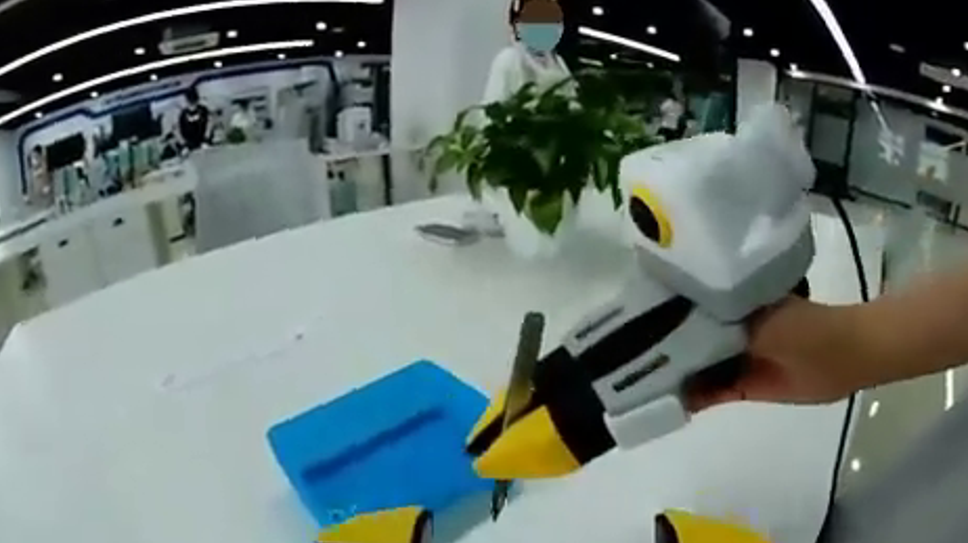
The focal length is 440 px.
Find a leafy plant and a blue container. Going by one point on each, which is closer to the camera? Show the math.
Leafy plant: at (554, 141), depth ≈ 64.9 cm
Blue container: at (378, 449), depth ≈ 35.1 cm
Depths: 35.1 < 64.9
Closer to the camera: blue container
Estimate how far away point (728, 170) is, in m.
0.15
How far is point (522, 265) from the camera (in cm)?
77.2
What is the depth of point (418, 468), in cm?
33.9
